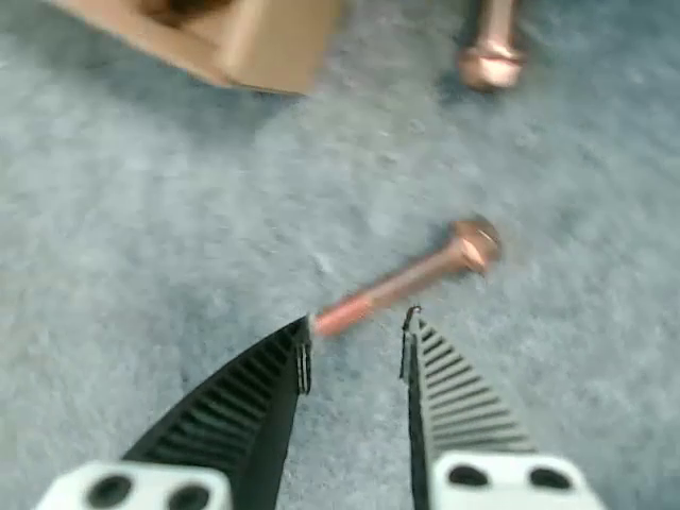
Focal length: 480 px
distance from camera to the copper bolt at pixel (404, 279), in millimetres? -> Approximately 175 millimetres.
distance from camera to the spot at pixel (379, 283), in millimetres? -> Approximately 178 millimetres.
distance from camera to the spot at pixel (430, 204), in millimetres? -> Approximately 165 millimetres.
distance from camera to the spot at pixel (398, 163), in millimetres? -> Approximately 165 millimetres.
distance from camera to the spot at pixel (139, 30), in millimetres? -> Approximately 137 millimetres.
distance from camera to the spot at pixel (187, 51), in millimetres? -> Approximately 137 millimetres.
